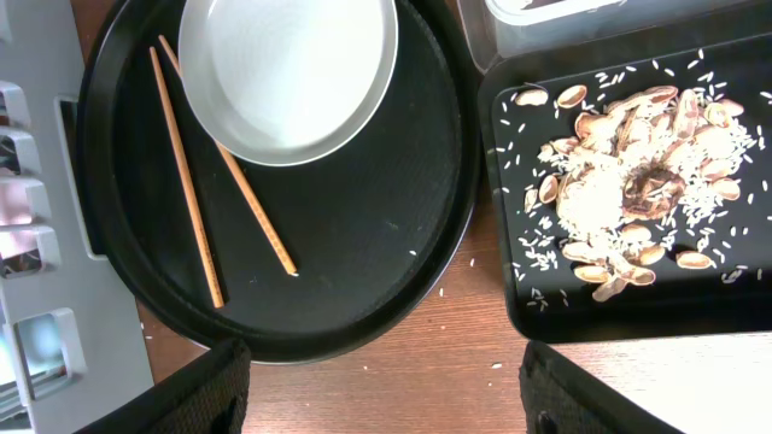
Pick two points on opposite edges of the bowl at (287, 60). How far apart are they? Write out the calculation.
Actual span ≈ 17.4 cm
Edges: (183, 83), (389, 83)
Span in the image = 389 - 183 = 206 px
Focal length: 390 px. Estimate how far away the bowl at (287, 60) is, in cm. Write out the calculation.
Depth = focal length × actual span / span in the image = 390 × 17.4 / 206 = 32.9 cm
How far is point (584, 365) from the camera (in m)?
0.288
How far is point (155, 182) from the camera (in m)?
0.364
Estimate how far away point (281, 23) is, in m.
0.323
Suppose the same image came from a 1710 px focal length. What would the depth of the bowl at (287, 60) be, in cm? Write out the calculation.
Depth = focal length × actual span / span in the image = 1710 × 17.4 / 206 = 144.4 cm
